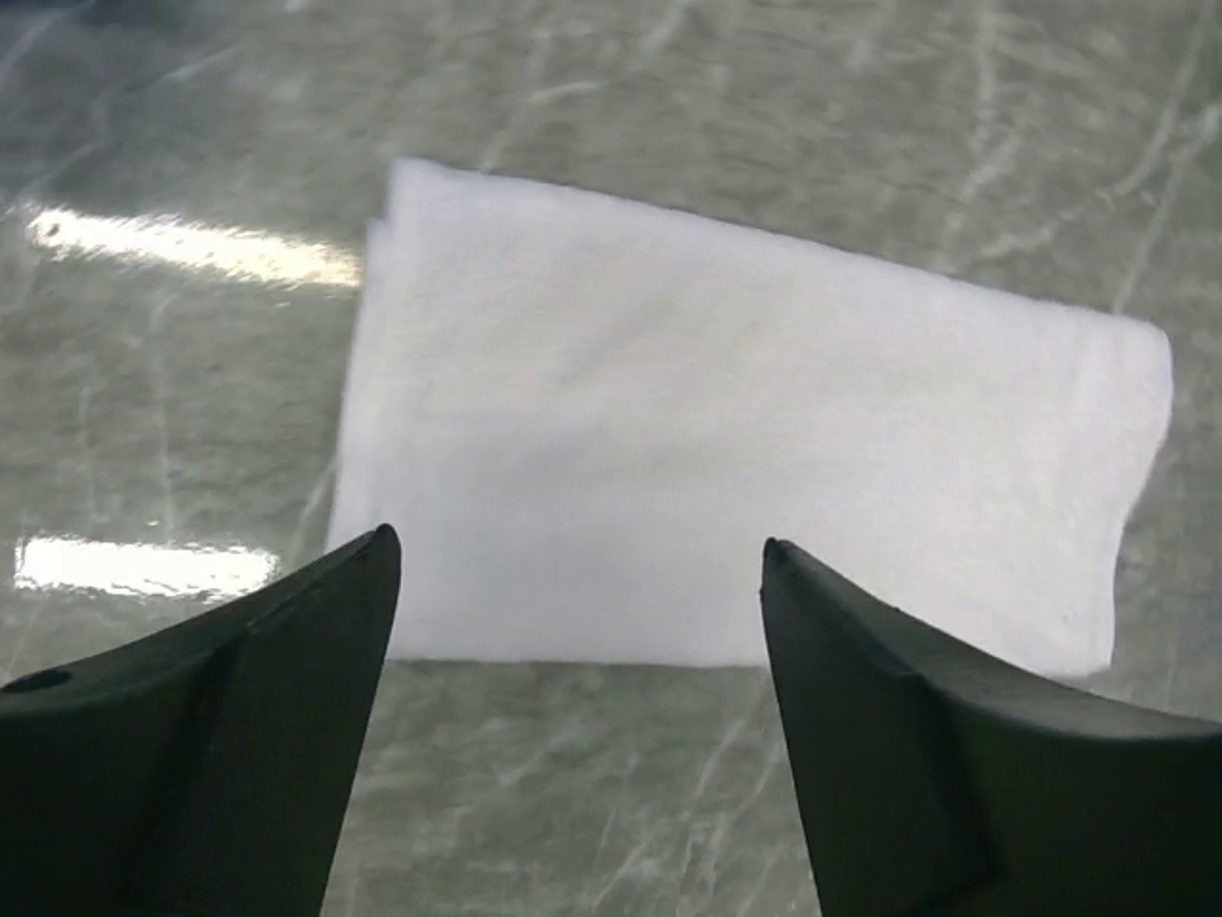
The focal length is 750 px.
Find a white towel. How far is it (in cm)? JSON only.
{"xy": [608, 392], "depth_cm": 28.1}
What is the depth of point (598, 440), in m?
0.284
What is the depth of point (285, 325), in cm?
25.7
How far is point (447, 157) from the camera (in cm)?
26.6
